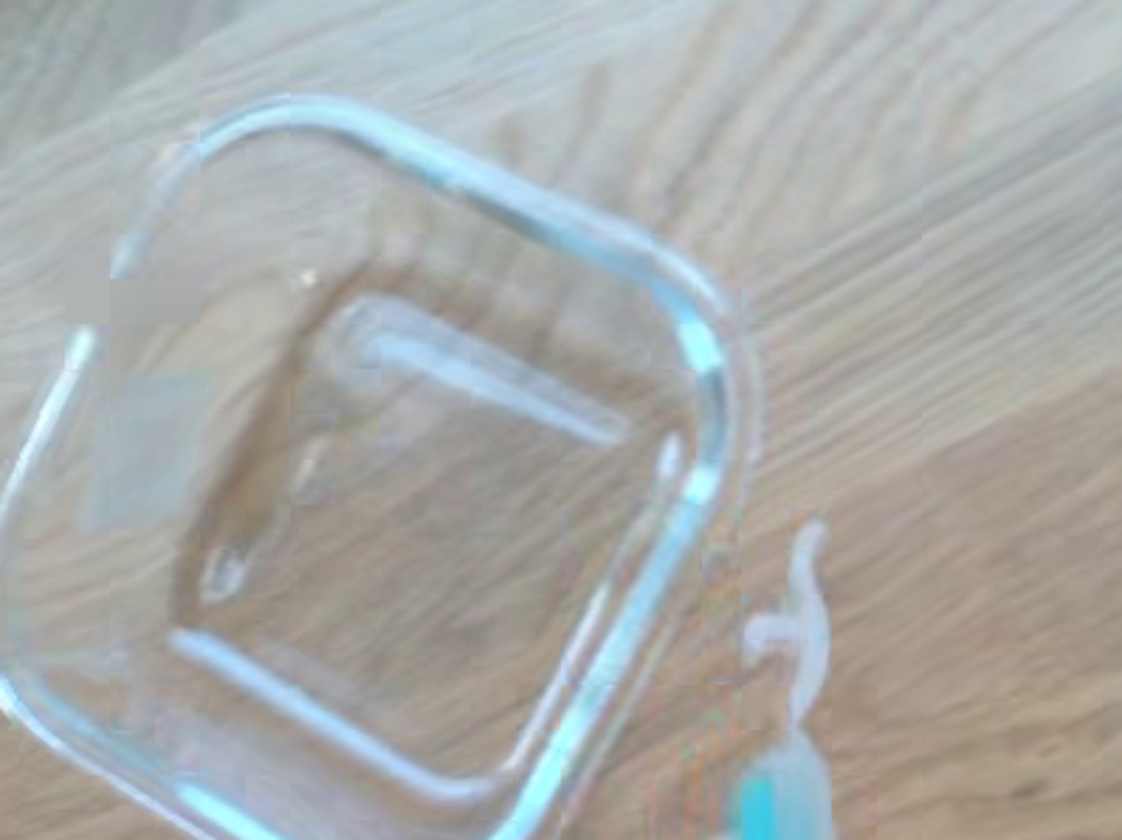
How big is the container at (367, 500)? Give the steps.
Physical size: about 15.7 cm
Opposite edges: (197, 839), (518, 177)
Apparent size = sqrt((518 - 197)^2 + (839 - 177)^2) = 736 px
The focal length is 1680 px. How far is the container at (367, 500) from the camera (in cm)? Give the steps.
Depth = focal length * physical size / apparent size = 1680 * 15.7 / 736 = 35.8 cm
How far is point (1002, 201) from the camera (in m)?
0.319
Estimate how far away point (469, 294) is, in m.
0.353
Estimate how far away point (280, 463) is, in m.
0.366
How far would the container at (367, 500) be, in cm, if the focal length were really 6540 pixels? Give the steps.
Depth = focal length * physical size / apparent size = 6540 * 15.7 / 736 = 139.5 cm
